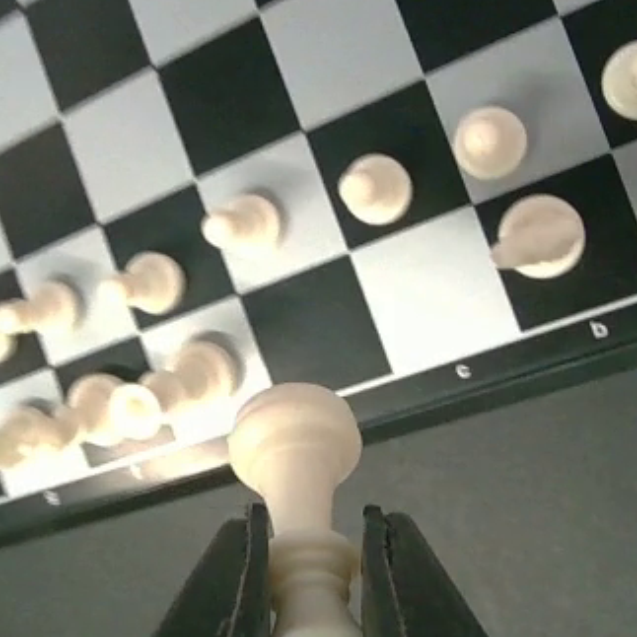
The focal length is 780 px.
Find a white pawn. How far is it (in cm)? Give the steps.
Position in the image: (375, 188)
Opposite edges: (351, 165), (401, 215)
Apparent size = √((401 − 351)² + (215 − 165)²) = 71 px
Actual size ≈ 1.7 cm
Depth = focal length × actual size ÷ apparent size = 780 × 1.7 ÷ 71 = 18.7 cm
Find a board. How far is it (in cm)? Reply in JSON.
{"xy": [48, 34], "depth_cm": 21.2}
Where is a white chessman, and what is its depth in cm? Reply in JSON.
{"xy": [296, 434], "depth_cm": 10.9}
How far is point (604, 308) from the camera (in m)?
0.171
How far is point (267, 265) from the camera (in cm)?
19.7
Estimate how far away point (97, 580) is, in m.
0.243
